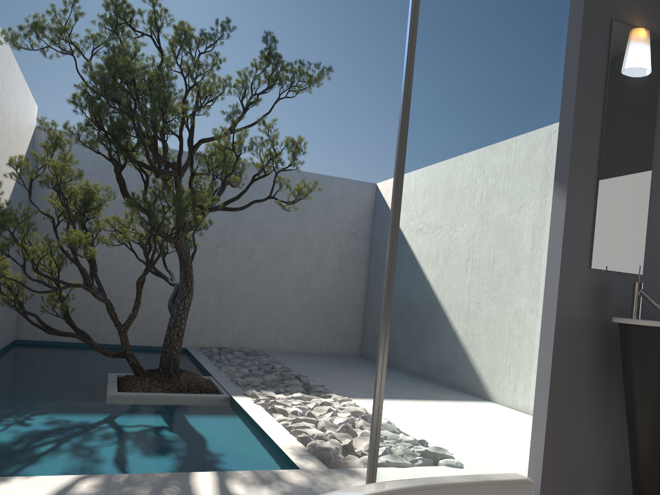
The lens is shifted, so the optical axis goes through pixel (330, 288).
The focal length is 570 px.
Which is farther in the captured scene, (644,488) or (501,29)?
(501,29)

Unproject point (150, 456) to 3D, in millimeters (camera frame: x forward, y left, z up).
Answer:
(3233, 1018, -951)

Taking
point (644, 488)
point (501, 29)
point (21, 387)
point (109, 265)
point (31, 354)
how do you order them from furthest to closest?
point (109, 265) > point (31, 354) > point (21, 387) > point (501, 29) > point (644, 488)

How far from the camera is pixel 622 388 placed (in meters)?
3.01

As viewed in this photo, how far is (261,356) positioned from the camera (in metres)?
7.70

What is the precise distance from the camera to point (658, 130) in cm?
305

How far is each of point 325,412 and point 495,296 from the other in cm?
211

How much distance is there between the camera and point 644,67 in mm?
2910

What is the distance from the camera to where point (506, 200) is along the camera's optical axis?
2.85 m

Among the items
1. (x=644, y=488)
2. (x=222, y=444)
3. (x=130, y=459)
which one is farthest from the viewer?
(x=222, y=444)

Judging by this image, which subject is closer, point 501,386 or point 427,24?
point 427,24

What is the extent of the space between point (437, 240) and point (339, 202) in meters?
6.21

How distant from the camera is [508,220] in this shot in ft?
9.39

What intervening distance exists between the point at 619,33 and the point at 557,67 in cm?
35

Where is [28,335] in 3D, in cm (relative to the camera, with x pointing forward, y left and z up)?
(735, 389, -60)

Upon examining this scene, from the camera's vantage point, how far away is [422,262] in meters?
2.69

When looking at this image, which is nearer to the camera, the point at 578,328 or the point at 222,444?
the point at 578,328

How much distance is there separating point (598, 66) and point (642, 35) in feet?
0.98

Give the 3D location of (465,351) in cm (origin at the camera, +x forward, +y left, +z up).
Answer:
(279, -66, -31)

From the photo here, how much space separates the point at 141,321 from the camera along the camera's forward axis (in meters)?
7.84

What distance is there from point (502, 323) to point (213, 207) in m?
2.72

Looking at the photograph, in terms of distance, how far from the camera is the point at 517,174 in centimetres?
287

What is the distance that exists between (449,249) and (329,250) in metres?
6.07
